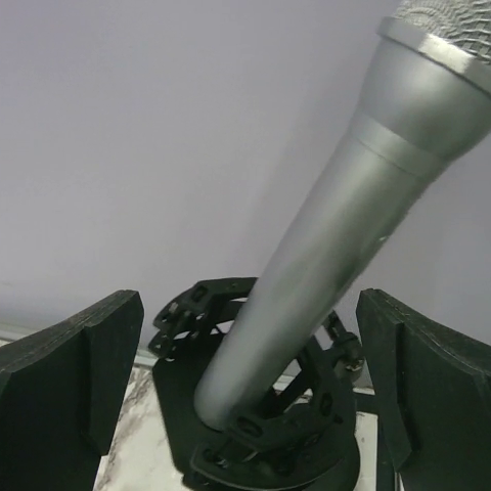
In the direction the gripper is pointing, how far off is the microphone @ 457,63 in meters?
I'd say 0.018 meters.
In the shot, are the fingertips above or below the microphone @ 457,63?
The fingertips appear below the microphone @ 457,63 in the shot.
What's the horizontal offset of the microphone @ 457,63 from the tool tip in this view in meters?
Maybe 0.055 meters right.
